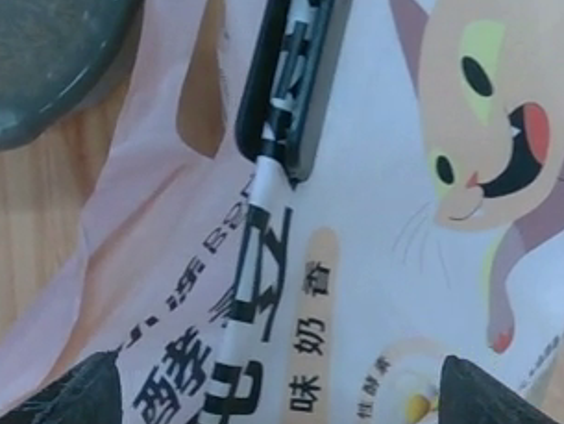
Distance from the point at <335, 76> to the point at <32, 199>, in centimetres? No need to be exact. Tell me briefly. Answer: Best guess: 22 cm.
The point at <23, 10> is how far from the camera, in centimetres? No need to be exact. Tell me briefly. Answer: That's 26 cm.
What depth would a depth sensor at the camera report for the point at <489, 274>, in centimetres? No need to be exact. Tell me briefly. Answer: 21 cm, roughly.
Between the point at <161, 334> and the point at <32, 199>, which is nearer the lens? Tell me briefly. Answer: The closer one is the point at <161, 334>.
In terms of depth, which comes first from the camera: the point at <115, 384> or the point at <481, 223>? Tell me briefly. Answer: The point at <115, 384> is closer to the camera.
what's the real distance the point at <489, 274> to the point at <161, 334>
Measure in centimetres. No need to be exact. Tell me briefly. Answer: About 9 cm apart.
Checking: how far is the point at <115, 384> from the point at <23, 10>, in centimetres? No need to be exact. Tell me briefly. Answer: Close to 17 cm.
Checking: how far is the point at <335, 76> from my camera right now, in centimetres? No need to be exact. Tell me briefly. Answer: I'd say 17 cm.
